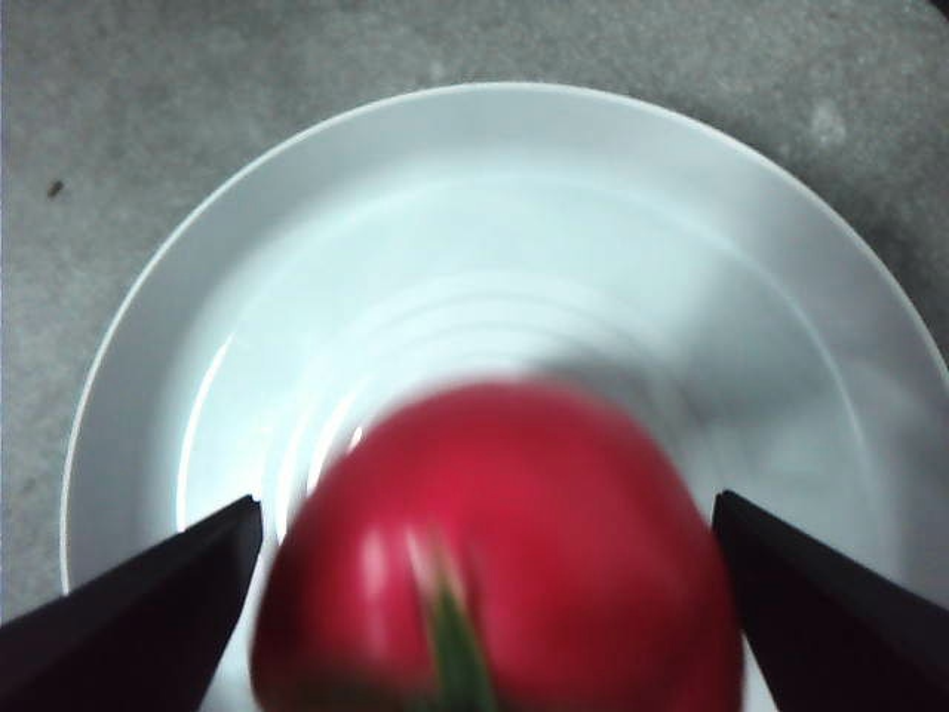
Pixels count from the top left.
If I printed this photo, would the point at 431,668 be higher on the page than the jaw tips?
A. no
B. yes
A
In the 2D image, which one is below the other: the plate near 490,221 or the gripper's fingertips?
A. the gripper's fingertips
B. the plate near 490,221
A
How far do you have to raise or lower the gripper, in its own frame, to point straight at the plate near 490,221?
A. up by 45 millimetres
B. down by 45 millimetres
A
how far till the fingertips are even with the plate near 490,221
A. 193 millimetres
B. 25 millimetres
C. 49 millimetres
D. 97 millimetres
C
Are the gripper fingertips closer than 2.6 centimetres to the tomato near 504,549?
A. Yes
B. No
B
